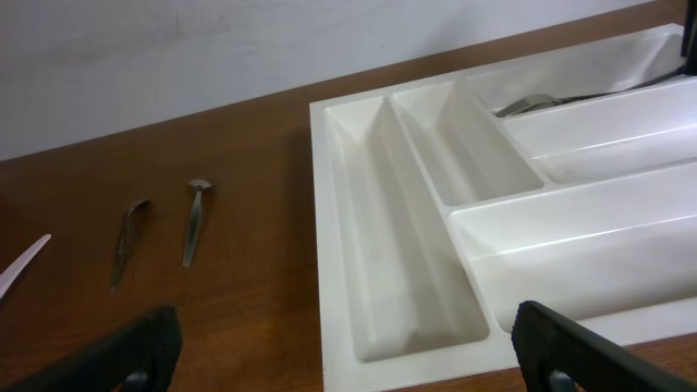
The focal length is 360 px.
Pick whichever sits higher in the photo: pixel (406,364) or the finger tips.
The finger tips
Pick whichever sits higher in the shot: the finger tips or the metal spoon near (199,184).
The metal spoon near (199,184)
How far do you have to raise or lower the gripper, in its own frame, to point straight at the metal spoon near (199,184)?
9.5 cm down
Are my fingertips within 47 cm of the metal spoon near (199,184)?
Yes
